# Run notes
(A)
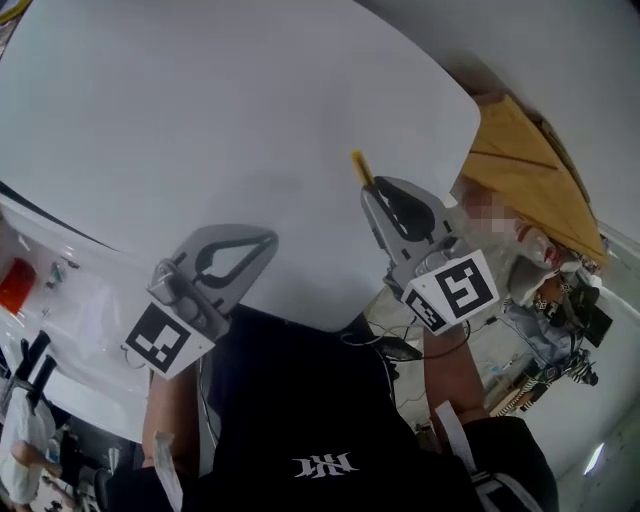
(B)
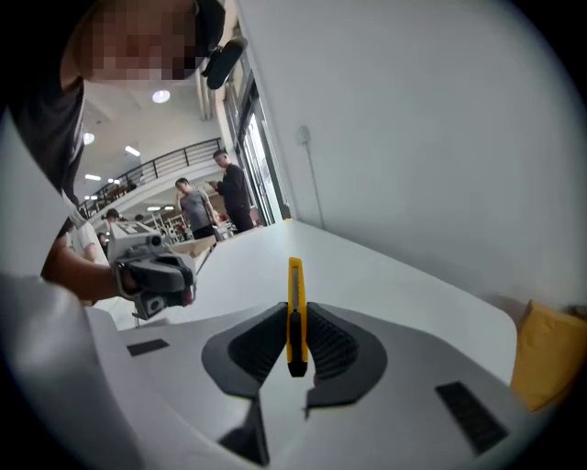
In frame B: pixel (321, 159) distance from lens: 0.628 meters
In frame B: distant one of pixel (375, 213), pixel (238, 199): Pixel (238, 199)
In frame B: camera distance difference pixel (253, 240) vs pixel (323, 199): 0.141 meters
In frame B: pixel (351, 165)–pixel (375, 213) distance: 0.209 meters
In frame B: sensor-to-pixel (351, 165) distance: 0.495 meters
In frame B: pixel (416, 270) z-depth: 0.284 meters
